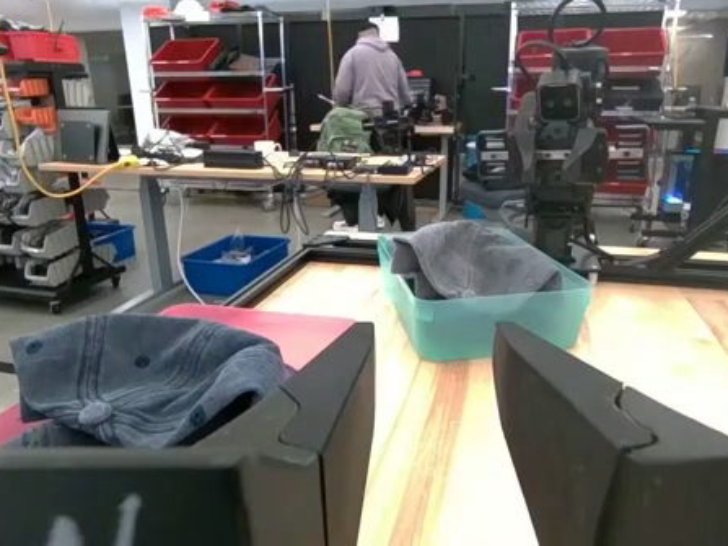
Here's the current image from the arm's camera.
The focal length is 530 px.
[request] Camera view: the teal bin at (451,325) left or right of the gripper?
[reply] right
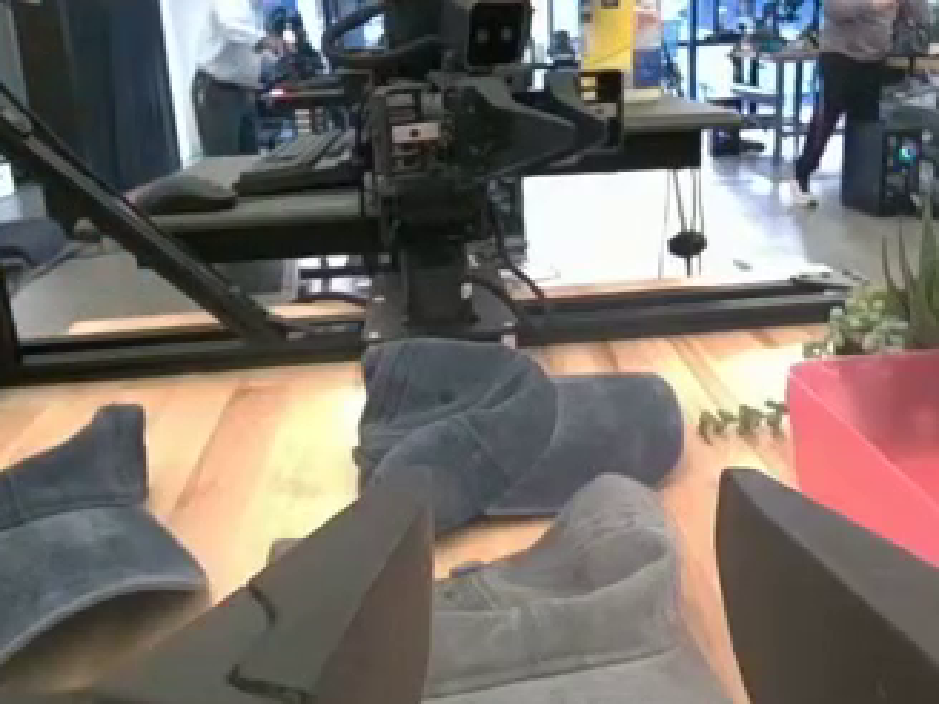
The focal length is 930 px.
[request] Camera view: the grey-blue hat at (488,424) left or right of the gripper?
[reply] left
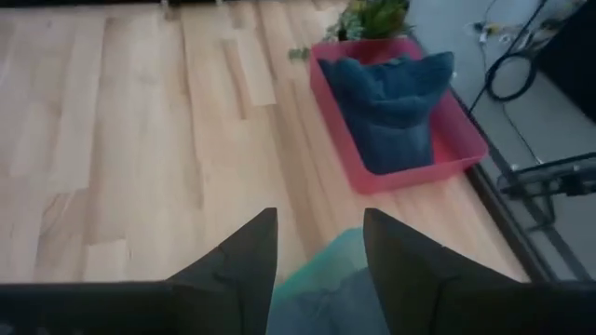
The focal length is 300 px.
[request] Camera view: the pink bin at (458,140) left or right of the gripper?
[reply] right
